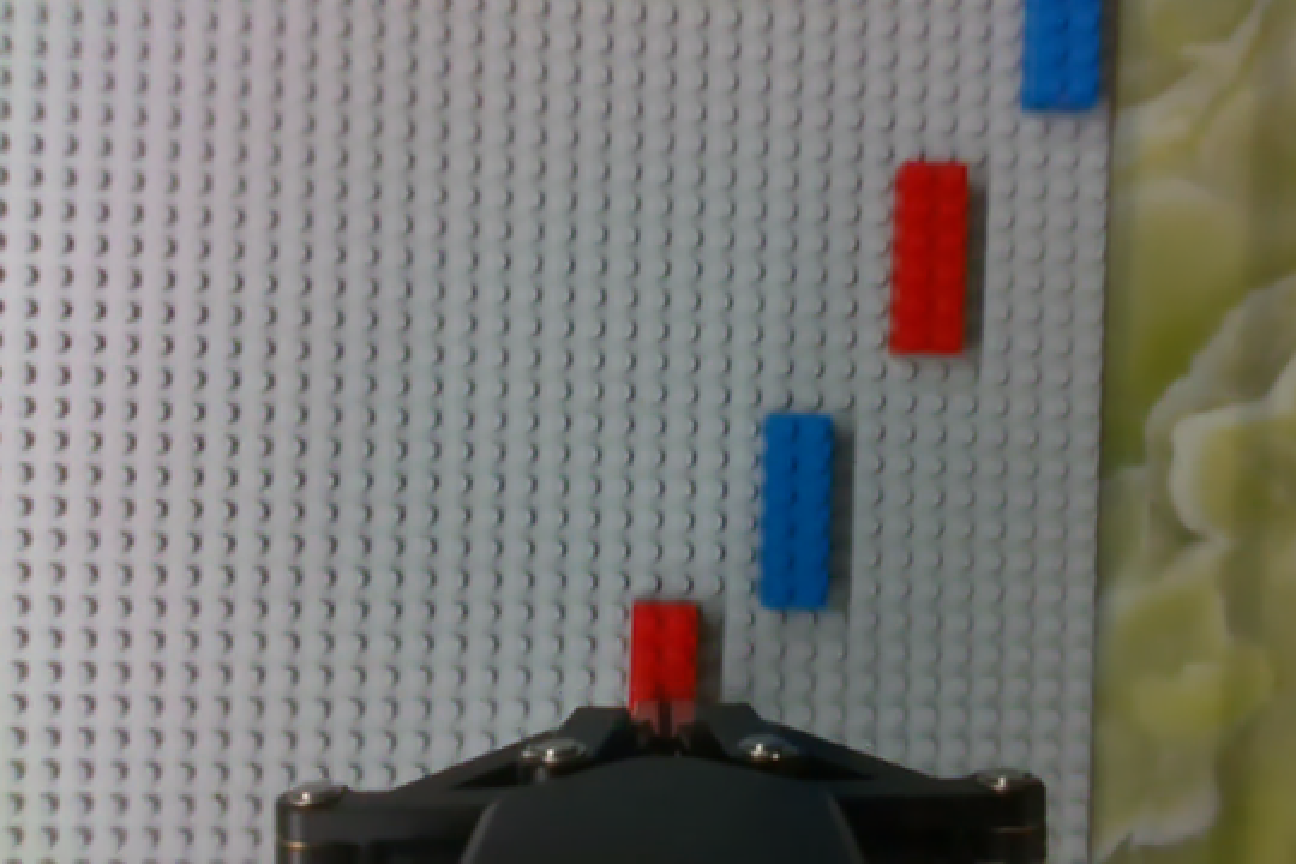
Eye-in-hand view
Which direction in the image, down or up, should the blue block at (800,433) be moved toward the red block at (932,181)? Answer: up
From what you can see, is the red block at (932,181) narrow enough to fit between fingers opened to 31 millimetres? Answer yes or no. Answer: Yes.
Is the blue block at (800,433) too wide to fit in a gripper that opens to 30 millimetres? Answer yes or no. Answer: No.
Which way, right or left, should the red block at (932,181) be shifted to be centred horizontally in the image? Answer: left
